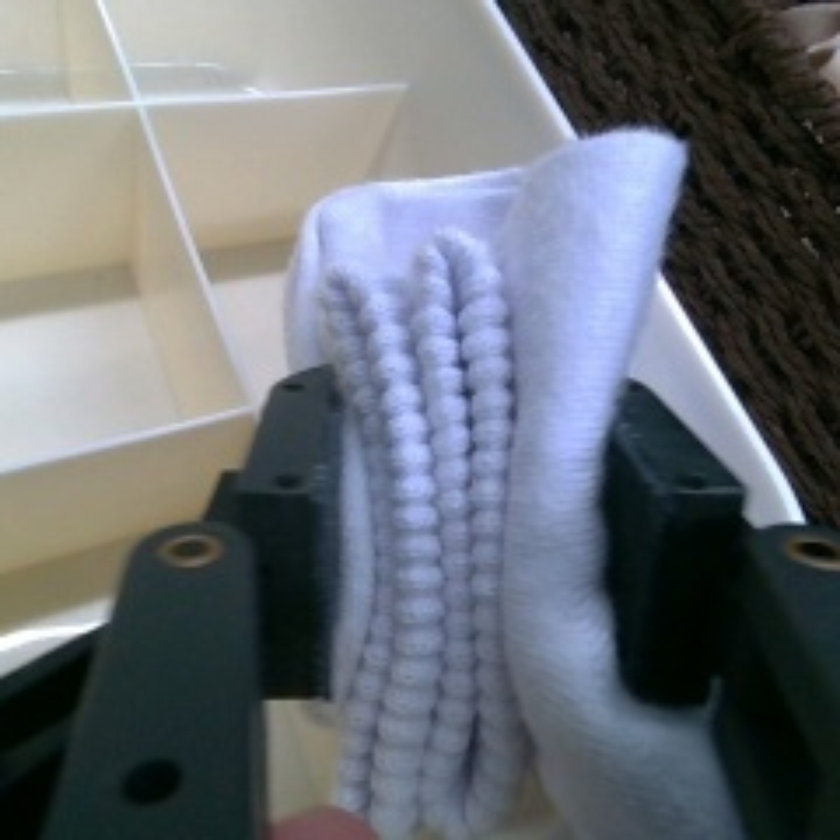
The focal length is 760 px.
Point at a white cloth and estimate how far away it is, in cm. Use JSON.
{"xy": [544, 232], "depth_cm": 9.7}
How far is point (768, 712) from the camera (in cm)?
6.6
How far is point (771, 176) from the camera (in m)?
0.181
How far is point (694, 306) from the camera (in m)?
0.208
